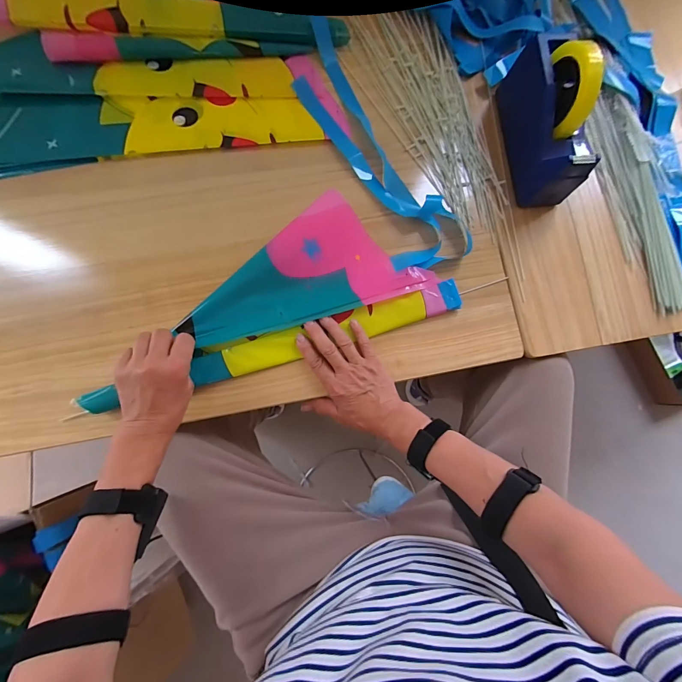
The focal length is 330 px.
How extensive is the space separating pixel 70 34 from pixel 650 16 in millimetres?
975

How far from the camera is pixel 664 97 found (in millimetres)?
563

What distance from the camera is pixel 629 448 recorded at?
1.03m

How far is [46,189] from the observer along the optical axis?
466mm

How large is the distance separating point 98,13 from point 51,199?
27.9 centimetres

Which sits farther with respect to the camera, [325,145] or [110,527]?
[325,145]

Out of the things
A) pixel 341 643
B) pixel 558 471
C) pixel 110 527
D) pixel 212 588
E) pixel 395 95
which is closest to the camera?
pixel 341 643

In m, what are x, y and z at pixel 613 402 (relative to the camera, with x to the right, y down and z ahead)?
(0.831, 0.186, 1.017)

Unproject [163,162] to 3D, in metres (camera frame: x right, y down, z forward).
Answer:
(-0.262, -0.265, 0.493)

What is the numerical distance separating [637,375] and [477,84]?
0.96 metres

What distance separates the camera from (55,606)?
0.27 m

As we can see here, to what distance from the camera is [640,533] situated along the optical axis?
101.0 cm

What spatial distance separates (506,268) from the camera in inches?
19.87

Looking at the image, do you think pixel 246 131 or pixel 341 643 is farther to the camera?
pixel 246 131

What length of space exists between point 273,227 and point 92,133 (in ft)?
0.98

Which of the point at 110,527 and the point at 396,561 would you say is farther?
the point at 396,561

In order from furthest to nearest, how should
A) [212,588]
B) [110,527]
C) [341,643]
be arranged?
[212,588]
[110,527]
[341,643]

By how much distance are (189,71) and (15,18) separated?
0.24m

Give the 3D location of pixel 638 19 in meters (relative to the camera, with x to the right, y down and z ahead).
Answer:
(0.552, -0.597, 0.618)

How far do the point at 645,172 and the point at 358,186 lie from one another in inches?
17.71

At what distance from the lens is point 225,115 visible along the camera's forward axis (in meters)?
0.50

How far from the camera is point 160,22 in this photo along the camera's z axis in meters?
0.49

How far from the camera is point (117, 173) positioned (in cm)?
48.6
